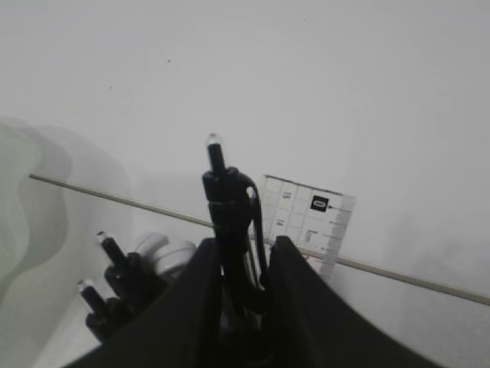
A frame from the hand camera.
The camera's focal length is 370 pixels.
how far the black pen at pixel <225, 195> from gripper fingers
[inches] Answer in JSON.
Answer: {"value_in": 1.0}
